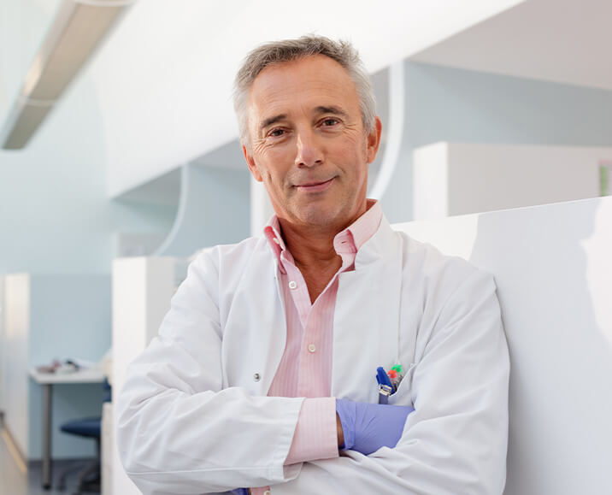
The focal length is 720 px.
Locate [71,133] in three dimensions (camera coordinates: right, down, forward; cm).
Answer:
(-247, -120, 757)

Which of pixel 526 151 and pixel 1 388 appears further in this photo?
pixel 1 388

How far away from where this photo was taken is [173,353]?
1237mm

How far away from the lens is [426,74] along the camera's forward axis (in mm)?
2588

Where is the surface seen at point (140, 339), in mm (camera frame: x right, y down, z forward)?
(-572, 320, 2488)

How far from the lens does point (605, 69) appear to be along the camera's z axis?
269 centimetres

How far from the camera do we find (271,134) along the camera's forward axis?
4.24ft

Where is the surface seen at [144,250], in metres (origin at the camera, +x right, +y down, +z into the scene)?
(-1.71, 0.03, 7.62)

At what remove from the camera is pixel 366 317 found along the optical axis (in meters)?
1.20

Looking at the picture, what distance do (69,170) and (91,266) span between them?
1.03 metres

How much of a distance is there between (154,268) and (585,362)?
174cm

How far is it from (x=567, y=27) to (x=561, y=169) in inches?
17.0

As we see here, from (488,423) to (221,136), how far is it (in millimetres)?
3392

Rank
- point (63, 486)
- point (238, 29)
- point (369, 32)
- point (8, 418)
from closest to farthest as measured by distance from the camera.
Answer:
1. point (369, 32)
2. point (238, 29)
3. point (63, 486)
4. point (8, 418)

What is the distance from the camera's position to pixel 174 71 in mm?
5141

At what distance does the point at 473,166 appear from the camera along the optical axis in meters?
2.14

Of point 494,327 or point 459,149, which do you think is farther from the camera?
point 459,149

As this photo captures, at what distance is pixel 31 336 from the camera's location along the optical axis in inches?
213

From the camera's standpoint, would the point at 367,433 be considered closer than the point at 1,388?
Yes

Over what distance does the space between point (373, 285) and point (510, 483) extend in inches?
14.9

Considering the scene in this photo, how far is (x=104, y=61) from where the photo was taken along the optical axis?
718 centimetres

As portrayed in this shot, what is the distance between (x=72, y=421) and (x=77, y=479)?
496 millimetres

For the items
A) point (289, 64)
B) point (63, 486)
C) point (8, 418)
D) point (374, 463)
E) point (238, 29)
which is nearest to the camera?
point (374, 463)
